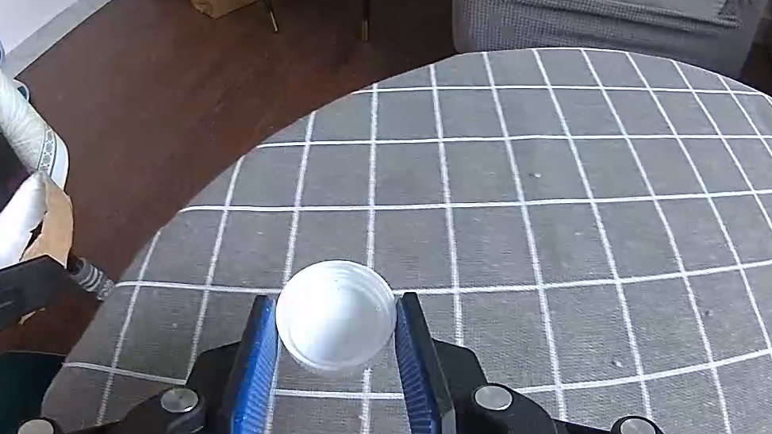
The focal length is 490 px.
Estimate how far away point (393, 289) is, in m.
0.179
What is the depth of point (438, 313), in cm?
16.9
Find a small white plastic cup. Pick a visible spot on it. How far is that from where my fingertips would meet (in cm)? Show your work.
Where the fingertips would meet: pixel (338, 314), depth: about 12.9 cm
Small white plastic cup: pixel (334, 313), depth: about 11.7 cm
Ahead = object depth - fingertip depth = 11.7 - 12.9 = -1.2 cm
Right of the fingertips: about -0.1 cm
Down from the fingertips: about -0.4 cm
Straight-line distance = sqrt(ahead^2 + right^2 + down^2) = sqrt((-1.2)^2 + (-0.1)^2 + (-0.4)^2) = 1.3 cm
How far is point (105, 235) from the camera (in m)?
0.942
